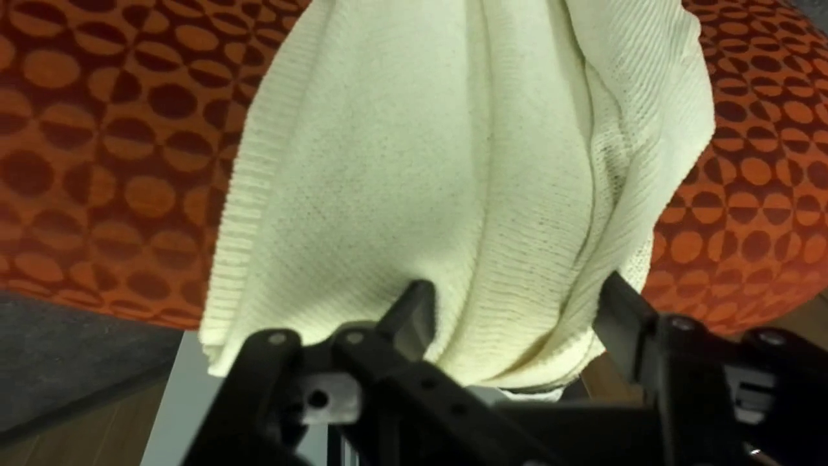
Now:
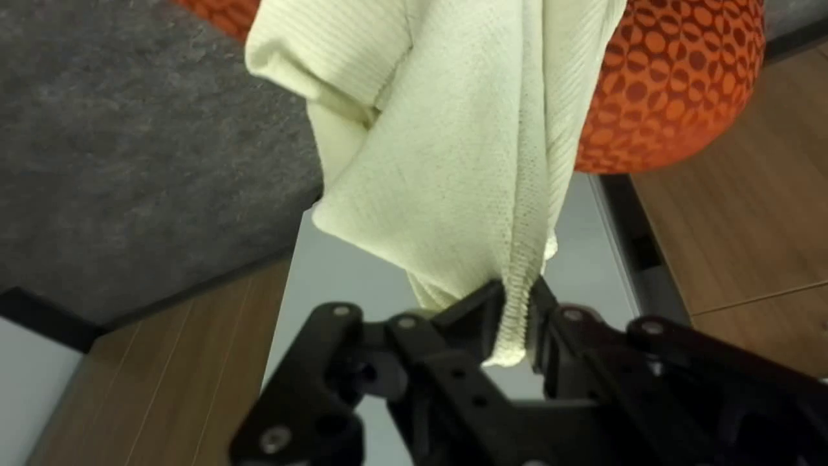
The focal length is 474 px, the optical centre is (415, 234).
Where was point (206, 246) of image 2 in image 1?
[63, 365]
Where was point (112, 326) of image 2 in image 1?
out of view
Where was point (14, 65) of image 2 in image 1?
out of view
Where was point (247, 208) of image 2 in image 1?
[118, 319]
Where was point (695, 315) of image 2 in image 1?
hidden
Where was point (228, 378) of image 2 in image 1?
out of view
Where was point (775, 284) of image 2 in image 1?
hidden
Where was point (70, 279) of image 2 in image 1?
out of view
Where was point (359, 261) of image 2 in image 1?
hidden
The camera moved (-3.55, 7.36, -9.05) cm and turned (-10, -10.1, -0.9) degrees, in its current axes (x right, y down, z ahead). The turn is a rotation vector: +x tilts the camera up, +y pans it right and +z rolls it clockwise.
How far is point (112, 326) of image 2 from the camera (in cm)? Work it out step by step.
Same point in image 1: out of view, so can't triangulate
Depth ≈ 226.3 cm
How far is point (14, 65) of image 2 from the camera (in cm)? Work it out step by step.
Same point in image 1: out of view, so can't triangulate
Depth ≈ 136.4 cm
